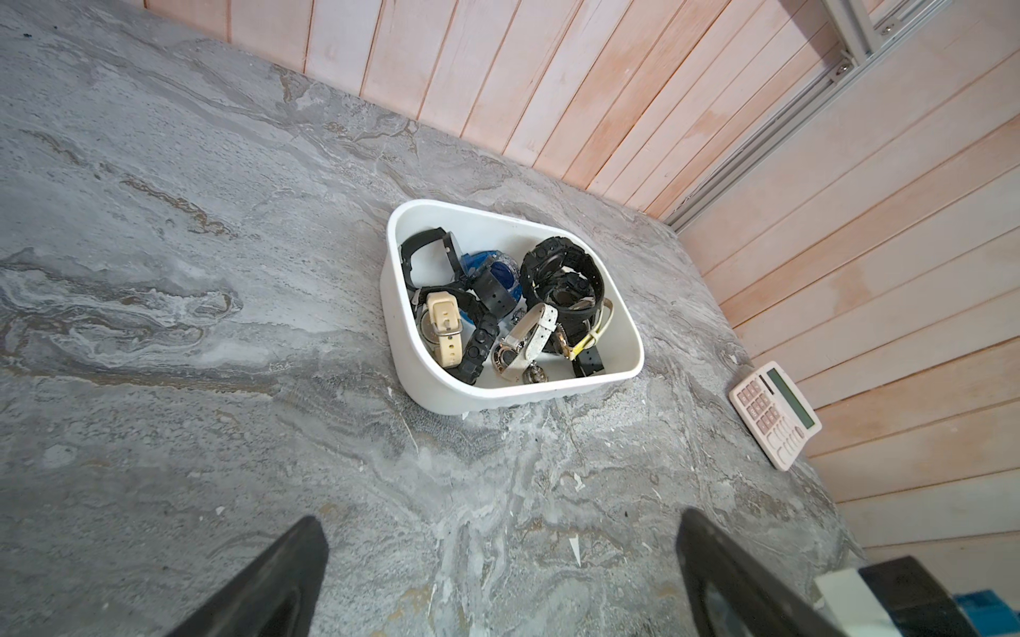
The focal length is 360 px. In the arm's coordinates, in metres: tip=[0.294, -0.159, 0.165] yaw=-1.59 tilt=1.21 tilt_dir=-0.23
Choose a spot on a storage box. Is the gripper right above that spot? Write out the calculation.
Storage box: at (483, 231)
Going straight down, the gripper lands at: (363, 584)
Gap right in the image ≈ 0.033 m
Gap up in the image ≈ 0.248 m
Image right, in the arm's axes = (cos(yaw), sin(yaw)) = (cos(-1.59), sin(-1.59)) = (-0.019, -1.000)
Image up, in the arm's axes = (-sin(yaw), cos(yaw)) = (1.000, -0.019)
Move = gap right × image right + gap up × image up = 0.033 × (-0.019, -1.000) + 0.248 × (1.000, -0.019) = (0.247, -0.038) m
New position = tip + move = (0.294, -0.159) + (0.247, -0.038) = (0.541, -0.197) m
Distance to move = √(0.247² + (-0.038)²) = 0.250 m
Lined up (within 0.02 m)? 0.250 ≥ 0.02, so no
